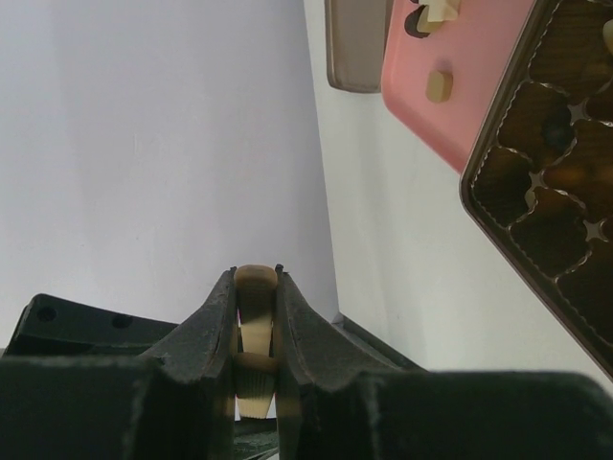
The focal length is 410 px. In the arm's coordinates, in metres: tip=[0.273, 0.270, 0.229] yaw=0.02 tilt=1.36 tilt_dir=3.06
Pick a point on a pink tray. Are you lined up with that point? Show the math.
Pink tray: at (465, 50)
Going straight down, the gripper lands: right of the image
Gap right in the image ≈ -0.214 m
Gap up in the image ≈ -0.021 m
Image right, in the arm's axes = (cos(yaw), sin(yaw)) = (cos(0.02), sin(0.02)) = (1.000, 0.020)
Image up, in the arm's axes = (-sin(yaw), cos(yaw)) = (-0.020, 1.000)
Move = gap right × image right + gap up × image up = -0.214 × (1.000, 0.020) + (-0.021) × (-0.020, 1.000) = (-0.214, -0.025) m
Target = tip + move = (0.273, 0.270) + (-0.214, -0.025) = (0.059, 0.245) m
Distance to move = √((-0.214)² + (-0.025)²) = 0.215 m
Lined up (within 0.02 m)? 0.215 ≥ 0.02, so no
